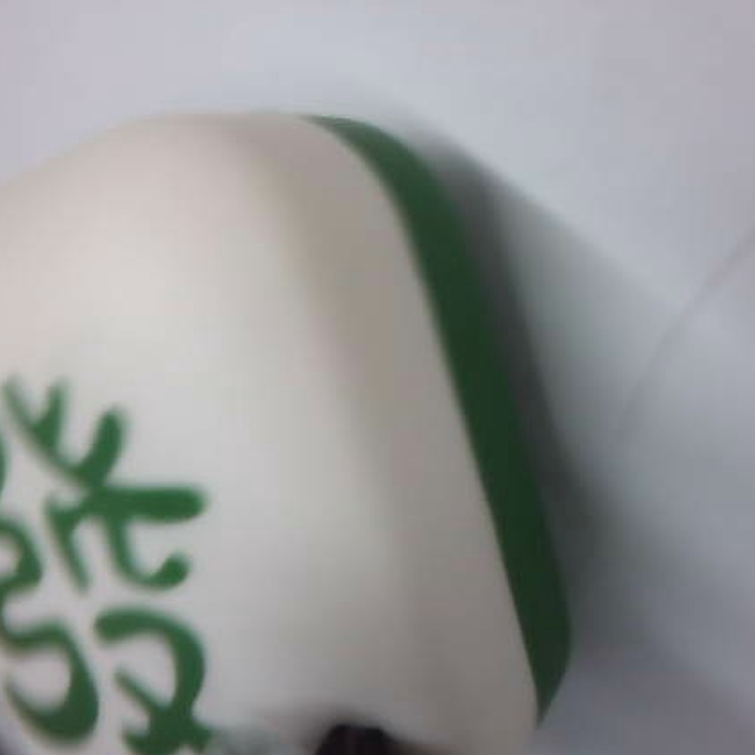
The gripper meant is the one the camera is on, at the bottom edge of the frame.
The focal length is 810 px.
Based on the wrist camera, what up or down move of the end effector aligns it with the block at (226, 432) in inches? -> up: 1.3 in
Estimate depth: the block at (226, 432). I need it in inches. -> 3.7 in
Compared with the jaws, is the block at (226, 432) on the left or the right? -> left
